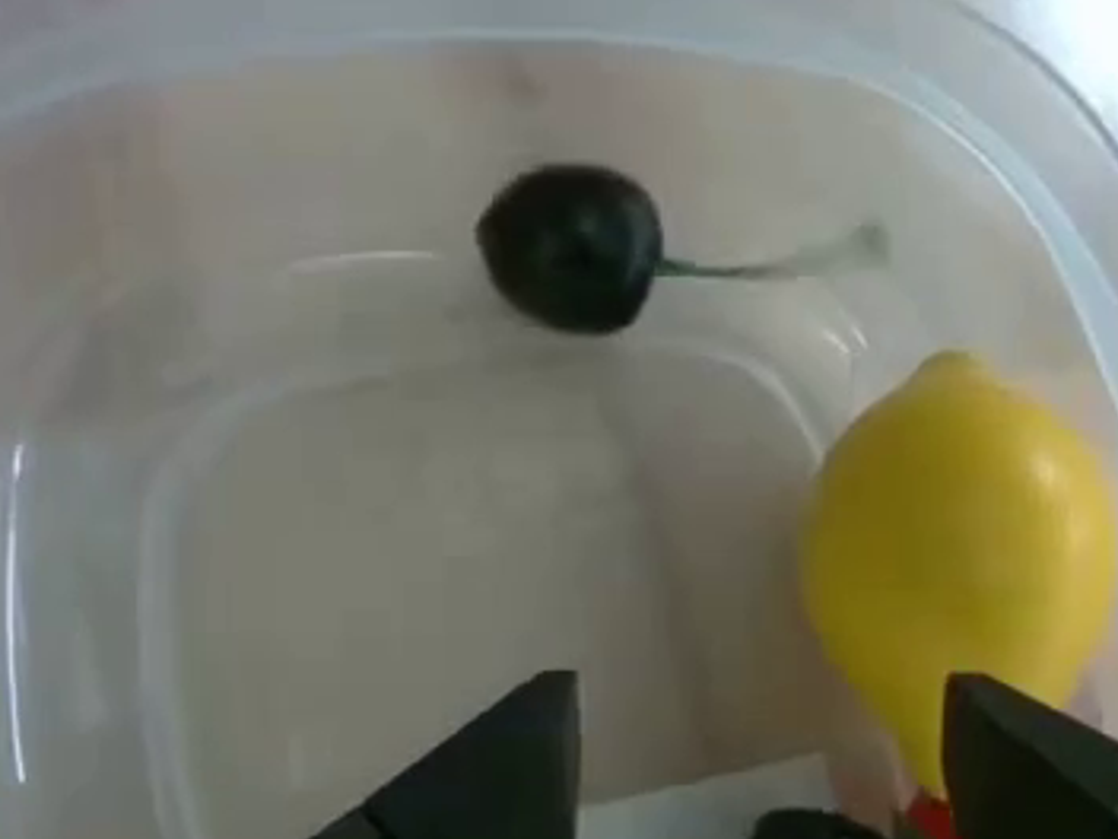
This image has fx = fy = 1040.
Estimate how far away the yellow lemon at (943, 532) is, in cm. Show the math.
Real size ≈ 5.0 cm
Endpoints: (857, 417), (1068, 700)
Size in the image = √((1068 − 857)² + (700 − 417)²) = 353 px
Depth = focal length × real size / size in the image = 1040 × 5.0 / 353 = 14.7 cm
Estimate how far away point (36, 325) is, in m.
0.140
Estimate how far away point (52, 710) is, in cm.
13.3
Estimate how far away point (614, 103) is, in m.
0.176
